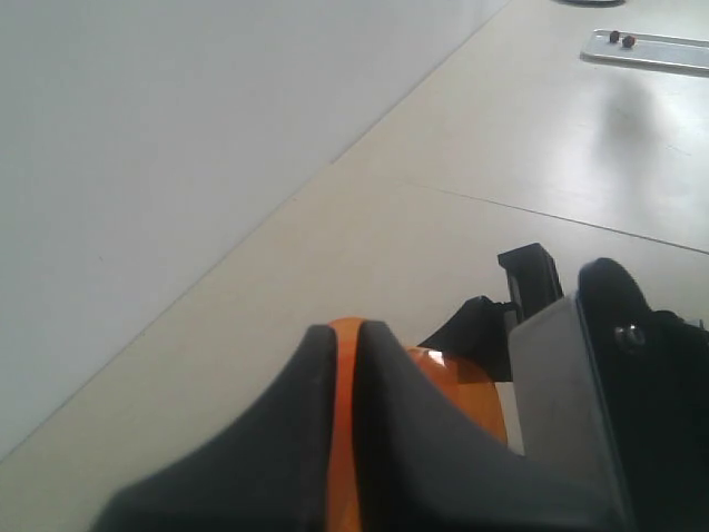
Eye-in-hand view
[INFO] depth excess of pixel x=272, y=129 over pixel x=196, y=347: 10 cm
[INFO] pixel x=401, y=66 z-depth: 83 cm
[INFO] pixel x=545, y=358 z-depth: 17 cm
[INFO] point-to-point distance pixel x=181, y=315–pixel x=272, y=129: 22 cm
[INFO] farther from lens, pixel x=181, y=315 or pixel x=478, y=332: Pixel x=181, y=315
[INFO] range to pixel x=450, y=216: 61 cm
